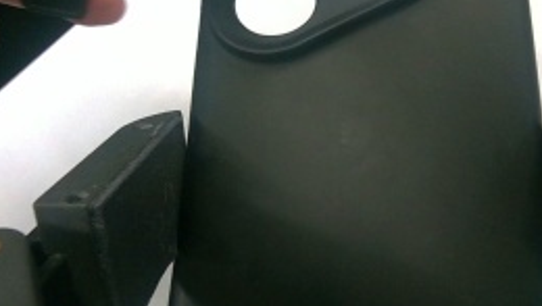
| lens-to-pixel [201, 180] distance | 4.1 inches |
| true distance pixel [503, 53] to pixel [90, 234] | 3.7 inches |
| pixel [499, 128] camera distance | 3.7 inches |
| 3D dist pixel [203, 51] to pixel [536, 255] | 3.6 inches |
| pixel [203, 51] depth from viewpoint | 4.7 inches |
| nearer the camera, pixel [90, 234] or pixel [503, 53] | pixel [90, 234] |
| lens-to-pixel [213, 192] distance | 4.0 inches |
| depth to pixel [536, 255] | 3.4 inches |
